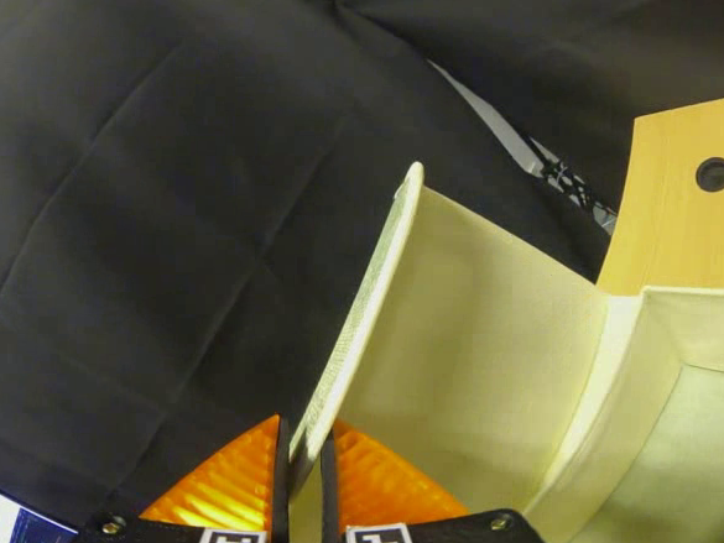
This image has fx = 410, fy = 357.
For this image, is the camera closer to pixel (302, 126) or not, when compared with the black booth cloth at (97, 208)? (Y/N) N
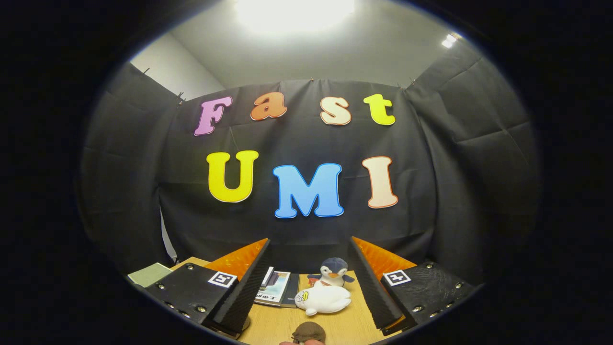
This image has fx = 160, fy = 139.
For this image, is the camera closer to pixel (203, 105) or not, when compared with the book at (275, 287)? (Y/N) N
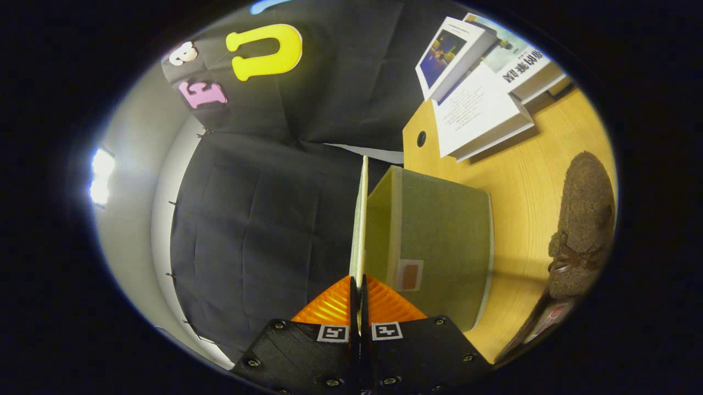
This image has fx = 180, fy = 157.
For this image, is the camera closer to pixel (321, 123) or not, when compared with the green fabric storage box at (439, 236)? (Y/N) N
